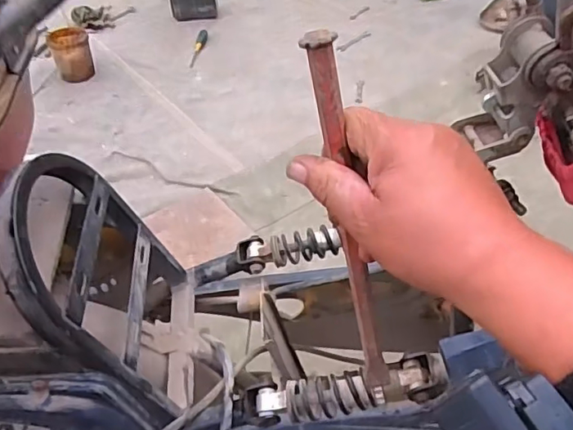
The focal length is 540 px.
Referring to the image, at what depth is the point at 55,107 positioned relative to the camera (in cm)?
154.8

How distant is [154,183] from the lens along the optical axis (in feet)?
4.301

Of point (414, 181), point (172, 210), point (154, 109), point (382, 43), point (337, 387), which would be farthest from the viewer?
point (382, 43)

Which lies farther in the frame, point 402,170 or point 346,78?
point 346,78

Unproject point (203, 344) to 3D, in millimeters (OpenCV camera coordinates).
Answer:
(-81, 128, 537)

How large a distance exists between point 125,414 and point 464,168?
313mm

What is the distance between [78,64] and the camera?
1.583 meters

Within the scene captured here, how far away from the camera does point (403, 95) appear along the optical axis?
62.62 inches

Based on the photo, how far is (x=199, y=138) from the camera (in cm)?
143.9

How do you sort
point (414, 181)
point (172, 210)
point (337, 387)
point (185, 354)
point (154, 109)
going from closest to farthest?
point (414, 181), point (337, 387), point (185, 354), point (172, 210), point (154, 109)

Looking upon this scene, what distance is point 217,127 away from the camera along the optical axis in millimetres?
1490

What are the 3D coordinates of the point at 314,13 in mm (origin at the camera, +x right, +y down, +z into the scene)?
(95, -686, 1850)

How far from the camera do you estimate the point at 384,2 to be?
1992mm

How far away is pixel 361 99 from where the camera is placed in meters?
1.551

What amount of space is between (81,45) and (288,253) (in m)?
1.274

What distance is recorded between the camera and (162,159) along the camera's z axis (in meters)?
1.369

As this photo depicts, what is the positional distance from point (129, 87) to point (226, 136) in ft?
1.195

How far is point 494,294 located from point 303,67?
1.395 m

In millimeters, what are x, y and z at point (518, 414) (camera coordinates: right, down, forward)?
(95, 81, 220)

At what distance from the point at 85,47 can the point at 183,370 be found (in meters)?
1.322

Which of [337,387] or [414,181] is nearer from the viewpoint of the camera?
[414,181]

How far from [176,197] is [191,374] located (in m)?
0.807

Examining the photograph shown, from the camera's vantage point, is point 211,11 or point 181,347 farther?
point 211,11
